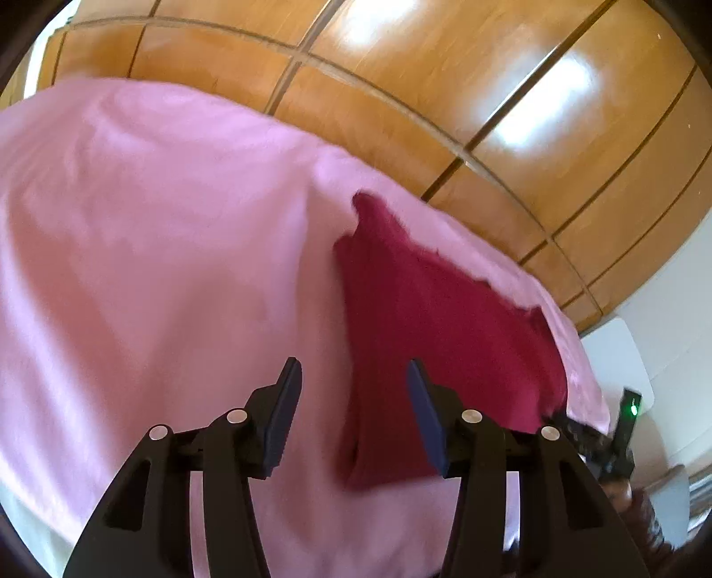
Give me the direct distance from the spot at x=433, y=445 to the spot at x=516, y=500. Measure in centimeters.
23.9 cm
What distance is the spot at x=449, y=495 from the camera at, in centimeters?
16.8 cm
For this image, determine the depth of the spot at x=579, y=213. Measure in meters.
0.542 m
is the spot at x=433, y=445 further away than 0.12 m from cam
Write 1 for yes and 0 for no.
0
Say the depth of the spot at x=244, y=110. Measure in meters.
0.344 m
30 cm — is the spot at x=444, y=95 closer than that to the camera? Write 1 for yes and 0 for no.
0
